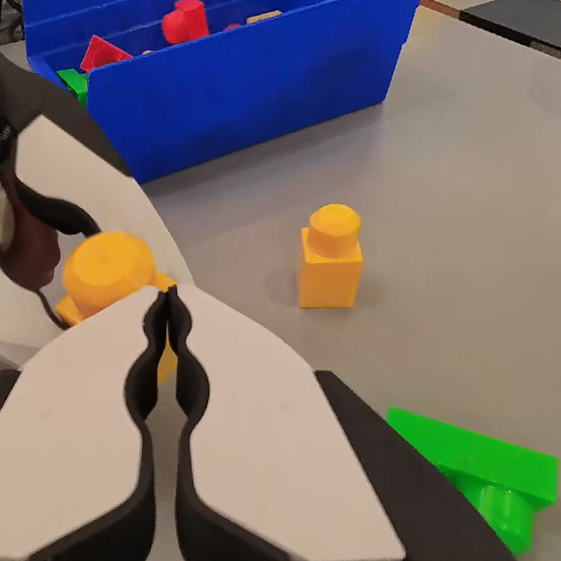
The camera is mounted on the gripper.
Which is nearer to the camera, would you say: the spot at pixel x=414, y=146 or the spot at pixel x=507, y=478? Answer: The spot at pixel x=507, y=478
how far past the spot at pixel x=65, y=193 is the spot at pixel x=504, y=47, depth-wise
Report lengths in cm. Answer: 41.8 cm
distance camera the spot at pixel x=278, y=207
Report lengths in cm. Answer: 39.0 cm
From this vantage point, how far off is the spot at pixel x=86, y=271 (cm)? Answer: 13.3 cm
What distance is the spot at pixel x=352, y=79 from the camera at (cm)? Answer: 46.3 cm
